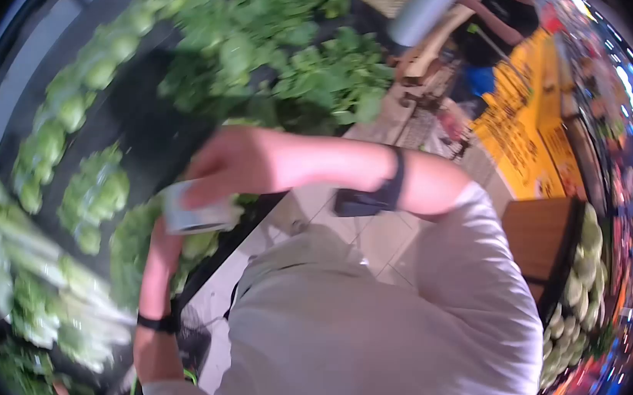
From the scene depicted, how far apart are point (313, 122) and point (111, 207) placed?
2.150 feet

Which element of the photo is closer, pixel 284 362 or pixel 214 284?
pixel 284 362

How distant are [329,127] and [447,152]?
0.88 metres

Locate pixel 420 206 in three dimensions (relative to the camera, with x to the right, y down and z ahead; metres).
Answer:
(0.124, 0.010, 0.262)

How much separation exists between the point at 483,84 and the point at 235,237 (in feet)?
4.76

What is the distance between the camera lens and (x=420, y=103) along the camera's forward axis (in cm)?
123.7

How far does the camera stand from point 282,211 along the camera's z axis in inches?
56.81

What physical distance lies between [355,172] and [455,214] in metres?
0.14

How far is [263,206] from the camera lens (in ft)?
2.55

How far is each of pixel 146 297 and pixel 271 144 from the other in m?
0.33

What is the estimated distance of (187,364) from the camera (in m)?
0.92

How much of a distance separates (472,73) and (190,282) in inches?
65.29

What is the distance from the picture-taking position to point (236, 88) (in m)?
0.52

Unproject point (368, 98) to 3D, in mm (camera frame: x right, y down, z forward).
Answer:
(178, -343, 755)

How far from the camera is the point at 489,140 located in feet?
4.60

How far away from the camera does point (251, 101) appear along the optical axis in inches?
23.65

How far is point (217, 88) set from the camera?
0.50 meters

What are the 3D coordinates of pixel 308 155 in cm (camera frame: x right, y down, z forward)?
(-0.7, -3.6, 20.2)

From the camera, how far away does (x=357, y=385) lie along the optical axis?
15.9 centimetres
